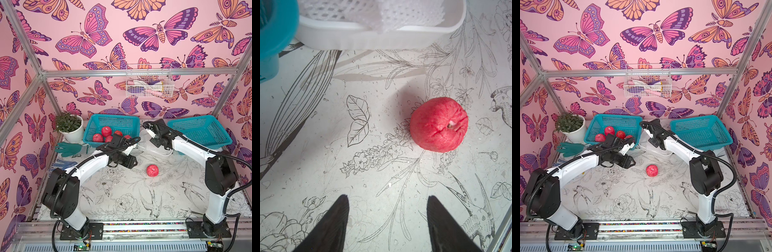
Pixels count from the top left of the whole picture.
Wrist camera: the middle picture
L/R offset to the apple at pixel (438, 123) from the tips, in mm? Should be 58 mm to the right.
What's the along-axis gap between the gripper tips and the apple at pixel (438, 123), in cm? 8.6 cm along the approach axis.
